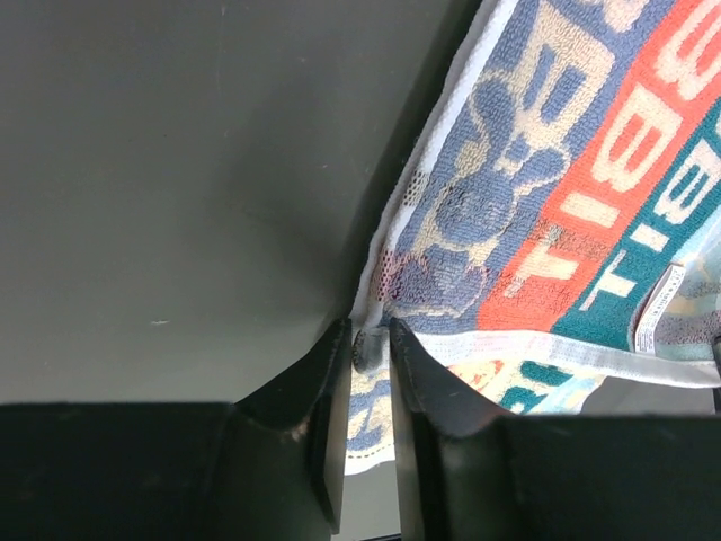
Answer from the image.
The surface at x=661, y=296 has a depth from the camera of 0.249 m.
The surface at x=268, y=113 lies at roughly 0.110 m from the camera.
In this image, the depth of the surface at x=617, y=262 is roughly 0.211 m.
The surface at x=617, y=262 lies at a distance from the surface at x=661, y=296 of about 0.063 m.
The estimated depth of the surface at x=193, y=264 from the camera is 0.123 m.
